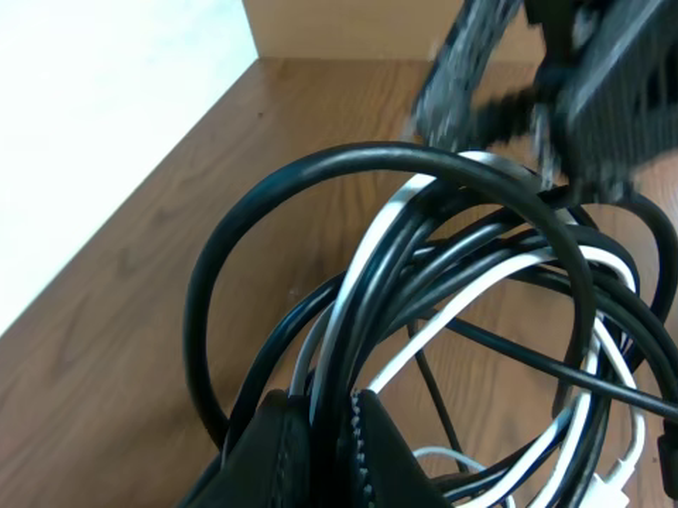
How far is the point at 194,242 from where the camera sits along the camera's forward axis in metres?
0.568

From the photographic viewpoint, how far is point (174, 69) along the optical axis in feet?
2.295

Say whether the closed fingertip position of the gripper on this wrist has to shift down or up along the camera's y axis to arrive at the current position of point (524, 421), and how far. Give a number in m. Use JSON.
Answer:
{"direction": "down", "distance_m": 0.101}

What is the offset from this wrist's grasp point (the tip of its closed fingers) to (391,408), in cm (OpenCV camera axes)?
(4.9, 9.8, 29.7)

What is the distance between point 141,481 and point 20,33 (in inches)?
18.58

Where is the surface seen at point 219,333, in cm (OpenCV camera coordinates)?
(-12.3, 8.2, 46.7)

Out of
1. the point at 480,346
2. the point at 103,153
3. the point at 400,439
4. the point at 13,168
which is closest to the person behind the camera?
the point at 400,439

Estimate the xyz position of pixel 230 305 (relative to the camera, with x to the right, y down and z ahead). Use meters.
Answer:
(-0.117, 0.055, 0.491)

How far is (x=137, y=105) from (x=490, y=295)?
1.759 feet

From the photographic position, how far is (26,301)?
1.720 feet

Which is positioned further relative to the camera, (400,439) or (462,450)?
(462,450)

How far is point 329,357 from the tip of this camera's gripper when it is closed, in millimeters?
12

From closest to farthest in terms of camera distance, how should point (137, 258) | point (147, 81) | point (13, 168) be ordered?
point (13, 168)
point (137, 258)
point (147, 81)

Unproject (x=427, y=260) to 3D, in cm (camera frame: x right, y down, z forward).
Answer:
(2.0, 0.1, 10.5)

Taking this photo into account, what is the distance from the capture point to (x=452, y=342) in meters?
0.428

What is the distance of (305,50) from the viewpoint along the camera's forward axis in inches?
34.21

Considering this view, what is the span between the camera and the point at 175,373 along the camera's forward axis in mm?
442

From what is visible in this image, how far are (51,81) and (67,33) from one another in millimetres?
62

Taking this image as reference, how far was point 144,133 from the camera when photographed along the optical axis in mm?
662

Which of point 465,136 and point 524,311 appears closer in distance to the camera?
point 465,136

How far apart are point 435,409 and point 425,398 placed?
0.013 m

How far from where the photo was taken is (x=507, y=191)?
95mm

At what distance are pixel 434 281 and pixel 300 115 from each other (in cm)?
68.4

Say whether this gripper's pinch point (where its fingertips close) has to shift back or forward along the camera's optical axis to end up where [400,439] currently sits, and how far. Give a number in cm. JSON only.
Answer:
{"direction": "back", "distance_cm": 2.1}

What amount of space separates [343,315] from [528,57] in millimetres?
794

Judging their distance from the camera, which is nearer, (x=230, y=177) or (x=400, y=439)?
(x=400, y=439)

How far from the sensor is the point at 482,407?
0.384m
